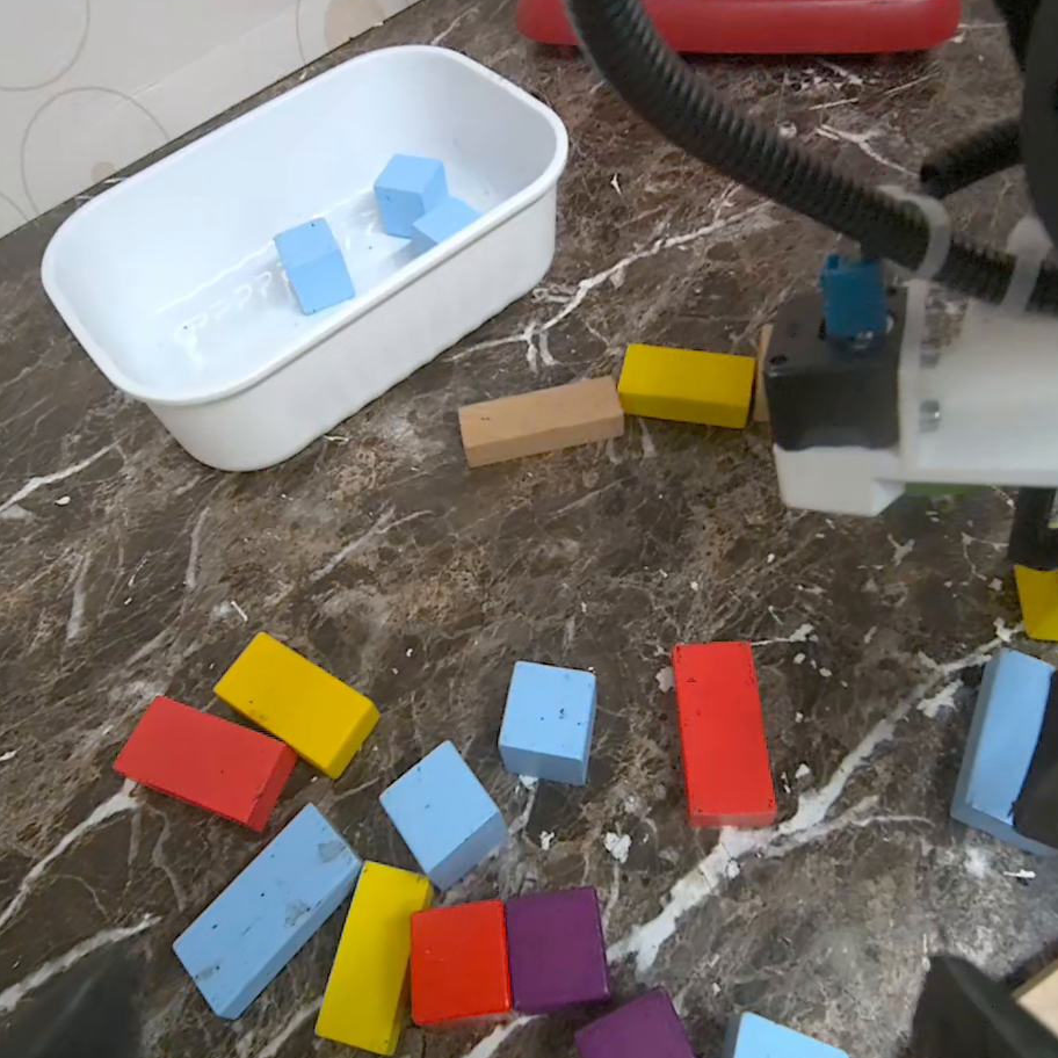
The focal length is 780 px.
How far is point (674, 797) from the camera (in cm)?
28.2
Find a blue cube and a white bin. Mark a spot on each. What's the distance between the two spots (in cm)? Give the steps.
Blue cube: pixel (555, 693), depth ~ 27.4 cm
White bin: pixel (160, 268), depth ~ 42.2 cm
Difference across the image ~ 28.2 cm
Depth difference = 42.2 - 27.4 = 14.8 cm
Distance = sqrt(difference across the image**2 + depth difference**2) = sqrt(28.2**2 + 14.8**2) = 31.8 cm
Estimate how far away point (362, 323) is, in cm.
34.4
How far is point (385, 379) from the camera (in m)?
0.38
